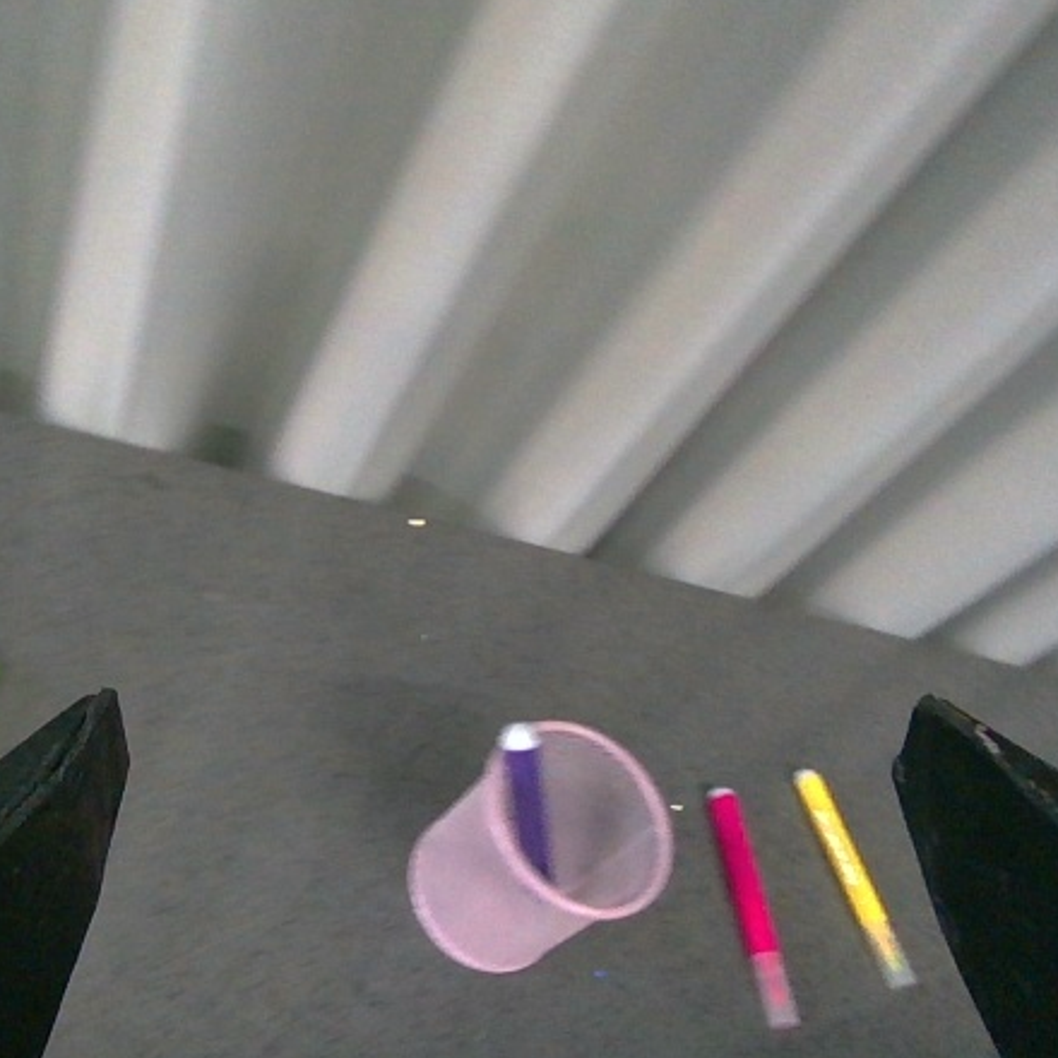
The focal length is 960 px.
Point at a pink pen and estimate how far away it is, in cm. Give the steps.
Pixel: (761, 941)
Endpoints: (717, 787), (785, 1025)
Size in pixels = sqrt((785 - 717)^2 + (1025 - 787)^2) = 248 px
True size: about 13.2 cm
Depth = focal length * true size / size in pixels = 960 * 13.2 / 248 = 51.1 cm
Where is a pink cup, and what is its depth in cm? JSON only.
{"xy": [489, 910], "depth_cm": 41.4}
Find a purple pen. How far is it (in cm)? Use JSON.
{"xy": [520, 741], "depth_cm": 40.4}
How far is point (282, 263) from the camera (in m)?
0.518
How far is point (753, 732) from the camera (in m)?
0.643
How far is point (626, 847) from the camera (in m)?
0.438
